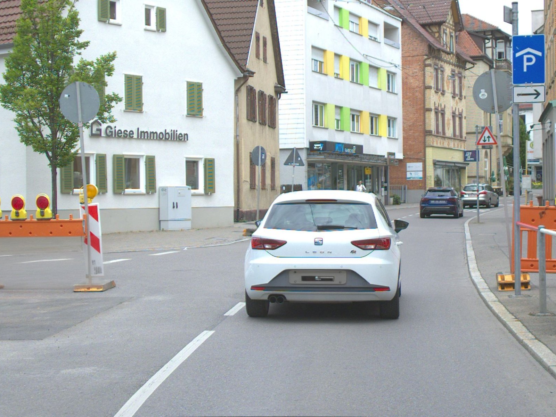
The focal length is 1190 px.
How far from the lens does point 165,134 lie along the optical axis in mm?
37821

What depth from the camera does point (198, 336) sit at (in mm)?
11912

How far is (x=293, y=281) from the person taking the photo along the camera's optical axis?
12.4 m

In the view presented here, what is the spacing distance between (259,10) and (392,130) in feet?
97.9

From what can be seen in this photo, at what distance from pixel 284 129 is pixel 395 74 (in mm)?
25914

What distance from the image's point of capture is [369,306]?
41.1ft

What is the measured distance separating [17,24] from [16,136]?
3.53 meters

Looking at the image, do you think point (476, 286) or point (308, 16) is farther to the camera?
point (308, 16)

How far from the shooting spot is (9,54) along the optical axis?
1336 inches

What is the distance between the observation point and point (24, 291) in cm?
1755

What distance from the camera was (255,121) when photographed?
47225 millimetres

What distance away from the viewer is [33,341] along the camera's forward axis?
38.0ft

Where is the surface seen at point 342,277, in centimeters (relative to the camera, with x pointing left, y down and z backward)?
(-66, 71, -1229)

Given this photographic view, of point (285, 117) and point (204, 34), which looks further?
point (285, 117)

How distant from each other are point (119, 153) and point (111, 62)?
8.99ft

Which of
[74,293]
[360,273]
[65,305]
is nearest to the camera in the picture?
[360,273]

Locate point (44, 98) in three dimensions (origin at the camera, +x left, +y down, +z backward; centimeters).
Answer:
(623, -293, -3169)

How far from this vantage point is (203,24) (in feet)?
129

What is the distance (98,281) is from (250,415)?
962 centimetres

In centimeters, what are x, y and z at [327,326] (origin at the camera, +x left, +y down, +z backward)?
(-53, 126, -1280)

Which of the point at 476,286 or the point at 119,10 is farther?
the point at 119,10

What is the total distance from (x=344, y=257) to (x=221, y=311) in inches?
93.7

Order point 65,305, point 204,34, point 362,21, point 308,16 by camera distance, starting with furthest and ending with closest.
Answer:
1. point 362,21
2. point 308,16
3. point 204,34
4. point 65,305
